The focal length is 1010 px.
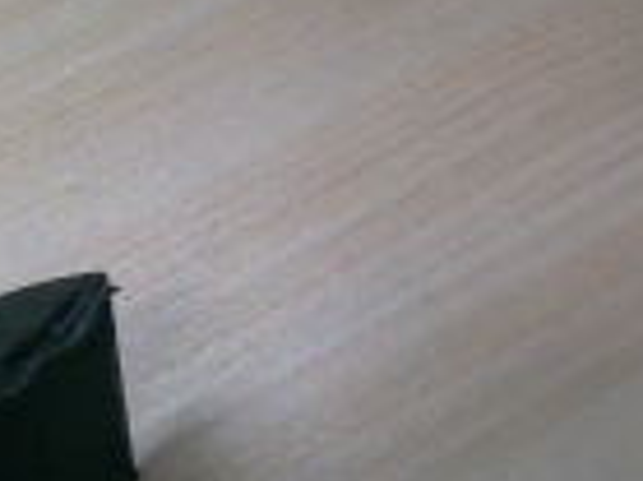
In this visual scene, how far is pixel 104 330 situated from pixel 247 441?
26 mm

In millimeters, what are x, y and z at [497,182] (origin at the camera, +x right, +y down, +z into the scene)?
(21, -7, 117)

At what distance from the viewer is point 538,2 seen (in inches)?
5.05

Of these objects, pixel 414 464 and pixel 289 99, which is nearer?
pixel 414 464

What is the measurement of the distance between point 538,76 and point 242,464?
5.8cm

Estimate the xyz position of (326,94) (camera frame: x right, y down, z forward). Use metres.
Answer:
(0.001, -0.018, 0.126)

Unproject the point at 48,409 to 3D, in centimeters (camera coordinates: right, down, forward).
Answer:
(-2.0, 1.3, 8.0)

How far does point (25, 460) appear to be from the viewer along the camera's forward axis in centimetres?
7.7

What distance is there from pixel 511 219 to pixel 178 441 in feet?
0.144

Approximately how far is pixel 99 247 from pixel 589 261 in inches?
2.19

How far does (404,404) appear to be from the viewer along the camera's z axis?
0.348ft

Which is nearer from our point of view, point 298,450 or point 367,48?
point 298,450

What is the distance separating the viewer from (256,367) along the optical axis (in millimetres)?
111

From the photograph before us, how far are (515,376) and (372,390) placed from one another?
0.015 m

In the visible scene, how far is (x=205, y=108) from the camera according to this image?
127mm

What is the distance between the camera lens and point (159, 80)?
0.130 metres

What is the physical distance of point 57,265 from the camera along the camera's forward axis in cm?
12.0

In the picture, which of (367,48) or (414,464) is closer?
(414,464)

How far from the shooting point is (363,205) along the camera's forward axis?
4.64 inches

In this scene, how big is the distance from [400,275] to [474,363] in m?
0.013

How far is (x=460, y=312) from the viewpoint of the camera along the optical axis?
11.0 cm
